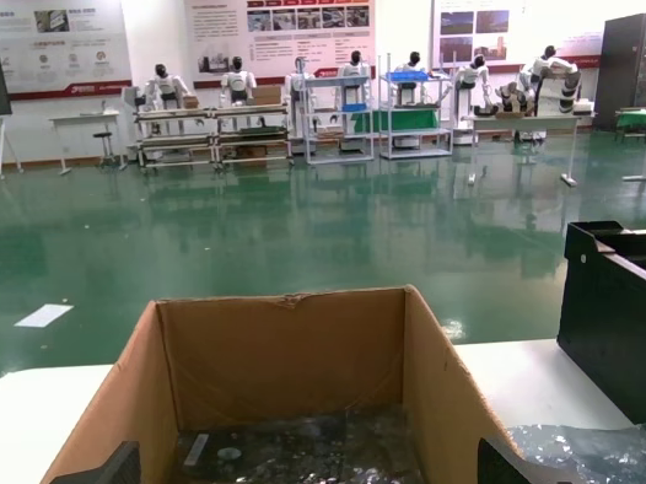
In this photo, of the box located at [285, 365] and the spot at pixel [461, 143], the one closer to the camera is the box located at [285, 365].
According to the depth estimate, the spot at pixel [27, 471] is 43.3 centimetres from the camera.
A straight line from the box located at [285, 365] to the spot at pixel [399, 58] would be 720.4 centimetres long.
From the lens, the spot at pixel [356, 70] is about 659.9 centimetres away.
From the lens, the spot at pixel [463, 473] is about 32.3 centimetres away.
